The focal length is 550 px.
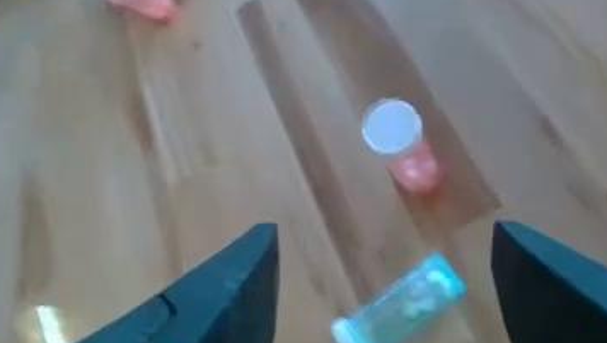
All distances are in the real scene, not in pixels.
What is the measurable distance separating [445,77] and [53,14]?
367mm

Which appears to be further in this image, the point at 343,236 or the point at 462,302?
the point at 343,236

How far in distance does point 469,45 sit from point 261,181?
0.486 feet

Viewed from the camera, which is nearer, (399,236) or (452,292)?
(452,292)

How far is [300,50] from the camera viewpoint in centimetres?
36.9

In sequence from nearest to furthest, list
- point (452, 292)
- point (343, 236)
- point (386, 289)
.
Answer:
point (452, 292) → point (386, 289) → point (343, 236)

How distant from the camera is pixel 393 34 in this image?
1.125 feet

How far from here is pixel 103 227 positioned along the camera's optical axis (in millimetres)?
376

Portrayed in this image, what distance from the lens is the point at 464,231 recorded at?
0.908ft

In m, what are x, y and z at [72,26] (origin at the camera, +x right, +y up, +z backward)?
(-0.197, 0.125, -0.485)

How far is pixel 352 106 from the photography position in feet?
1.097

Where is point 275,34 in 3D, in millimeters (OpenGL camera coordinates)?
(-19, 95, -384)

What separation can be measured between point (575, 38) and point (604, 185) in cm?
8.8

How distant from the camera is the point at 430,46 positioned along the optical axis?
1.077ft

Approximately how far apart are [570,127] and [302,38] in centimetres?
18.1

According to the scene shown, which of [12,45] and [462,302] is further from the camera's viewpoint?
[12,45]

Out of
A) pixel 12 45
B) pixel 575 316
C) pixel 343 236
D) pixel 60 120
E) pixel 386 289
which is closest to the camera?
pixel 575 316

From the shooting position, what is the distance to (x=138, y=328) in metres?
0.067

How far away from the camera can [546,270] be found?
0.082 meters

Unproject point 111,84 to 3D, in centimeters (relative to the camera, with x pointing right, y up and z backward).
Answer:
(-14.6, 6.7, -43.2)

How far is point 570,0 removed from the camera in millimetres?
302

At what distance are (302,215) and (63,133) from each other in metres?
0.219

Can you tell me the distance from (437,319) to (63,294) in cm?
23.9
